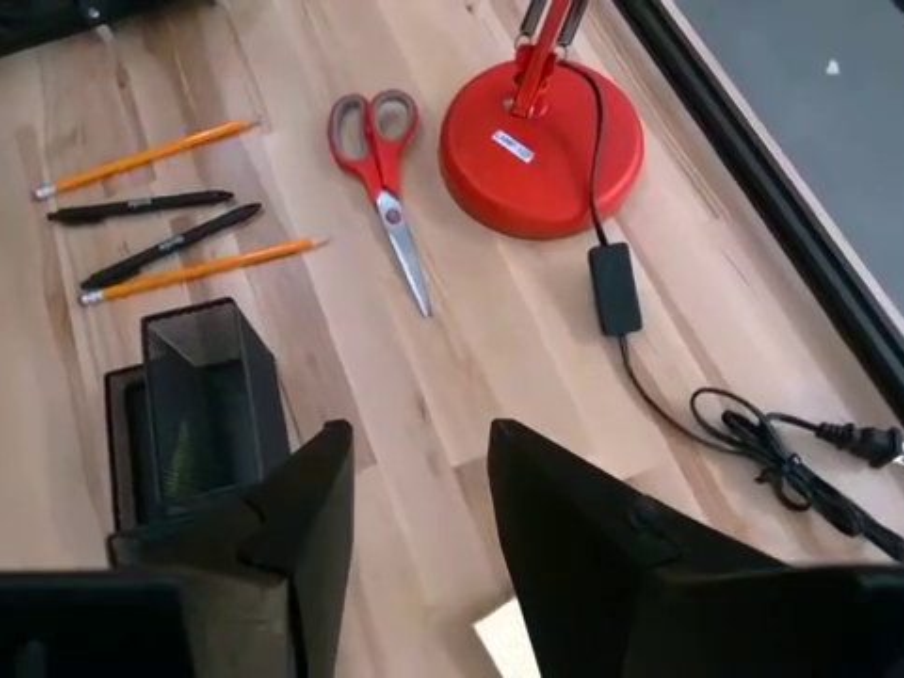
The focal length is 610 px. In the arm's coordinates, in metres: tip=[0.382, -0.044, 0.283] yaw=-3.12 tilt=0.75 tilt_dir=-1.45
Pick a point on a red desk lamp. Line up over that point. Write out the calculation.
Red desk lamp: at (520, 123)
Spot straight below the gripper: (432, 547)
Offset right in the picture ≈ 0.074 m
Offset up in the picture ≈ 0.292 m
Picture right, in the arm's axes = (cos(yaw), sin(yaw)) = (cos(-3.12), sin(-3.12)) = (-1.000, -0.022)
Picture up, in the arm's axes = (-sin(yaw), cos(yaw)) = (0.022, -1.000)
Move = offset right * picture right + offset up * picture up = 0.074 * (-1.000, -0.022) + 0.292 * (0.022, -1.000) = (-0.068, -0.294) m
Target = tip + move = (0.382, -0.044) + (-0.068, -0.294) = (0.314, -0.338) m
Length of the move = sqrt((-0.068)^2 + (-0.294)^2) = 0.302 m
Already lined up (within 0.02 m)? 0.302 >= 0.02, so no
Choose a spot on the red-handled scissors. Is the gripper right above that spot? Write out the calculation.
Red-handled scissors: at (373, 125)
Spot straight below the gripper: (432, 547)
Offset right in the picture ≈ -0.035 m
Offset up in the picture ≈ 0.307 m
Picture right, in the arm's axes = (cos(yaw), sin(yaw)) = (cos(-3.12), sin(-3.12)) = (-1.000, -0.022)
Picture up, in the arm's axes = (-sin(yaw), cos(yaw)) = (0.022, -1.000)
Move = offset right * picture right + offset up * picture up = -0.035 * (-1.000, -0.022) + 0.307 * (0.022, -1.000) = (0.042, -0.306) m
Target = tip + move = (0.382, -0.044) + (0.042, -0.306) = (0.424, -0.350) m
Length of the move = sqrt(0.042^2 + (-0.306)^2) = 0.309 m
Lined up (within 0.02 m)? 0.309 >= 0.02, so no
